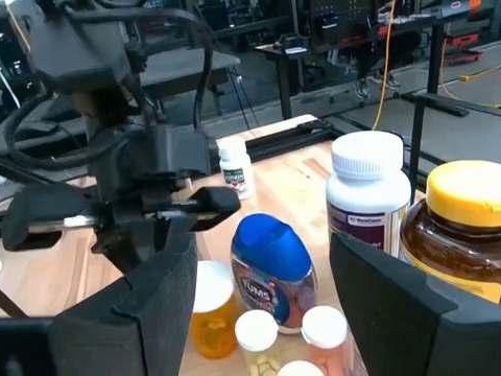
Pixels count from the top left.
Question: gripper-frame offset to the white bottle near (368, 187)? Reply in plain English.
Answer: Move the gripper 8 centimeters right, 3 centimeters down and 13 centimeters forward.

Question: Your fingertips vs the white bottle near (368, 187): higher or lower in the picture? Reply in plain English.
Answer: The fingertips are lower in the picture.

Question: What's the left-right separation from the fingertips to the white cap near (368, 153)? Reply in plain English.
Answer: Maybe 8 centimeters right.

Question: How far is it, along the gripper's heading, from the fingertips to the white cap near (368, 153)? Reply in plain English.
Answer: Close to 14 centimeters.

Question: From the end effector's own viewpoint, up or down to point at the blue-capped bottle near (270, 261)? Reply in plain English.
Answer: Down from the camera's view.

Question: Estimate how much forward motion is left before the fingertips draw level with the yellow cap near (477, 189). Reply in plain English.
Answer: 6 centimeters forward.

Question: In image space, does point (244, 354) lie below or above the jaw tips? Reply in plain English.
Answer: Point (244, 354) appears below the jaw tips in the camera image.

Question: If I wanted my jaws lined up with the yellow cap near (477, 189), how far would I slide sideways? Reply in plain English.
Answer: Just about 11 centimeters right.

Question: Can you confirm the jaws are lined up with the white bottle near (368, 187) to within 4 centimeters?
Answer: No

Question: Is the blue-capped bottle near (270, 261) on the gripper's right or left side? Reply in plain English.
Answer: From what I can see, right.

